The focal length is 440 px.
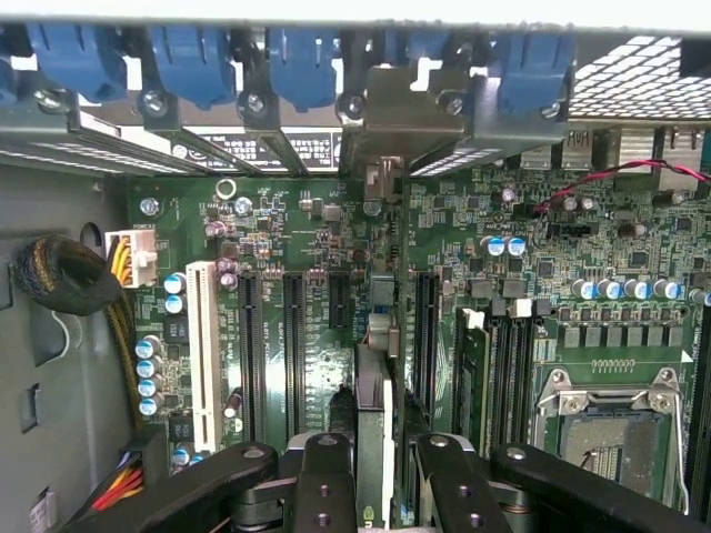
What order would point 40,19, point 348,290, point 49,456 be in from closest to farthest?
1. point 40,19
2. point 49,456
3. point 348,290

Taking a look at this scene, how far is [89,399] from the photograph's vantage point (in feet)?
0.585

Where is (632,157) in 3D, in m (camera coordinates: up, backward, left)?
(0.046, -0.174, -0.112)

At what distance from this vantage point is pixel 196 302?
190 millimetres

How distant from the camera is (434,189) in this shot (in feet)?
0.660

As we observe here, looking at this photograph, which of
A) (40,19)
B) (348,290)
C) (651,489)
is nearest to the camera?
(40,19)

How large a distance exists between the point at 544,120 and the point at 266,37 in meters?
0.058

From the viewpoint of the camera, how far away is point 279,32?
0.240 feet

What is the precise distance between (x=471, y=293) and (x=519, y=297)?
22mm

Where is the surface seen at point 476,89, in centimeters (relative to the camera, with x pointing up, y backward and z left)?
(3.7, -8.8, -2.4)

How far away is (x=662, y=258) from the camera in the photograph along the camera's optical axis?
210 millimetres

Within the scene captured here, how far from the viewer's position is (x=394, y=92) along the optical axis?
9.0 cm

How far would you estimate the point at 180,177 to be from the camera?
0.195 m

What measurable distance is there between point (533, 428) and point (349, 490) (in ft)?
0.543

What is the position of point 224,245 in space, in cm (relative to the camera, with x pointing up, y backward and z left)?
(1.2, -19.9, 5.9)

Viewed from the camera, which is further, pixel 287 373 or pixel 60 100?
pixel 287 373

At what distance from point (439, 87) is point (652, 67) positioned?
2.36 inches

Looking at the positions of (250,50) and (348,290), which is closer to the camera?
(250,50)

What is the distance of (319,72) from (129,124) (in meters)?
0.050

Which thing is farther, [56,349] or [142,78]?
[56,349]

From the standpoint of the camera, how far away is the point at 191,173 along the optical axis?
7.35 inches

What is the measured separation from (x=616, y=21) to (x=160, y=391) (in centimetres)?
21.4

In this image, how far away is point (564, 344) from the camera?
20.9 cm
